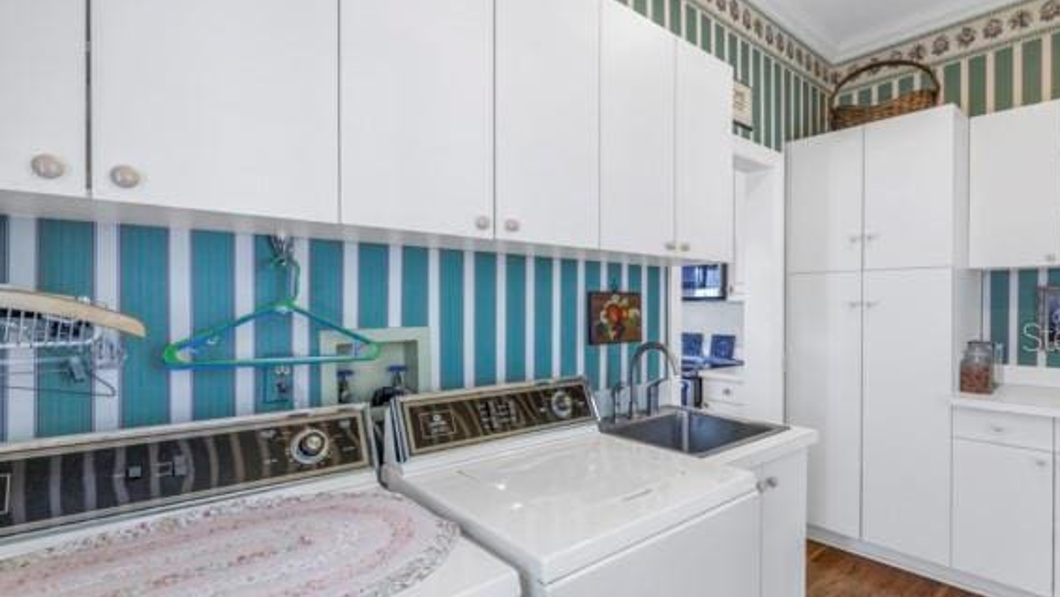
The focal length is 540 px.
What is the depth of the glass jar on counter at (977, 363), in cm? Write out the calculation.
Edge pixels: (977, 339), (977, 394)
Physical size: about 25.9 cm
Size in pixels = 394 - 339 = 55 px
Depth = focal length * physical size / size in pixels = 540 * 25.9 / 55 = 254.3 cm
